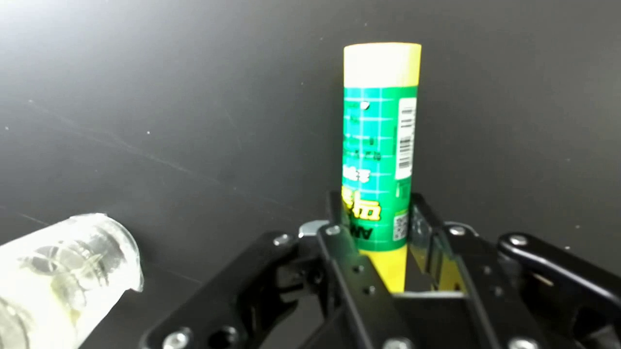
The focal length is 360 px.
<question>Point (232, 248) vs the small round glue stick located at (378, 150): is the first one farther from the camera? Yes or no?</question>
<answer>yes</answer>
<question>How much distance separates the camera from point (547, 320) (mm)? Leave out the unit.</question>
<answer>113</answer>
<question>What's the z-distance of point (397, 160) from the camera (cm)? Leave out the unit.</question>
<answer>14.8</answer>
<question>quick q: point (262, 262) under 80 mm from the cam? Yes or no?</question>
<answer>no</answer>
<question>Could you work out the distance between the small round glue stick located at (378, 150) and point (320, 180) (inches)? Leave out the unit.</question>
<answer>2.0</answer>
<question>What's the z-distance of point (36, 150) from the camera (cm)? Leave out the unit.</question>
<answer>18.4</answer>
